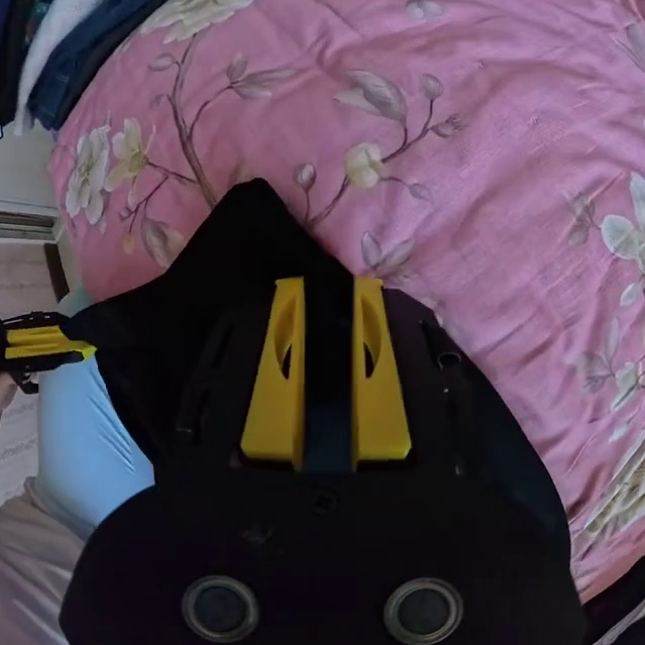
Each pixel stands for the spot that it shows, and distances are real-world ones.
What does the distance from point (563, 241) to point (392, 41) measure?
139 millimetres

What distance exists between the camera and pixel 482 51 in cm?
9.2

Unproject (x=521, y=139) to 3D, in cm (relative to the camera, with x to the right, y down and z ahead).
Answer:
(9.9, -8.6, 9.9)

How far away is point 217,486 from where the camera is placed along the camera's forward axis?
0.052 metres

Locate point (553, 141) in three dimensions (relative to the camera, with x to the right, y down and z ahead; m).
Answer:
(0.119, -0.087, 0.095)

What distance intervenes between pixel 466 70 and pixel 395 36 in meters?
0.044

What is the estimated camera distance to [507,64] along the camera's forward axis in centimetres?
9.0

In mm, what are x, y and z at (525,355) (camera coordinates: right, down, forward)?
(99, 19, 119)

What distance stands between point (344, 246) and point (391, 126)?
0.066 metres

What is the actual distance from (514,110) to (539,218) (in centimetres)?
5.8

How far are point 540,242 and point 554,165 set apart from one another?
4.3 cm

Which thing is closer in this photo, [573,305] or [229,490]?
[229,490]

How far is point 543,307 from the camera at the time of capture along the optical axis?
0.370 feet

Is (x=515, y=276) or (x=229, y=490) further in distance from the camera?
(x=515, y=276)

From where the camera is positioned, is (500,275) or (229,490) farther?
(500,275)

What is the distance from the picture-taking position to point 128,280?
0.197 meters

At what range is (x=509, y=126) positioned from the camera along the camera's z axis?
99mm

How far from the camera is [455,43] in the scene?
0.094 meters

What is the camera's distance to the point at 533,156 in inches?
3.94

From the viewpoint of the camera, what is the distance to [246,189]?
145 mm

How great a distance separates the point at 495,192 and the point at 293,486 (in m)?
0.137
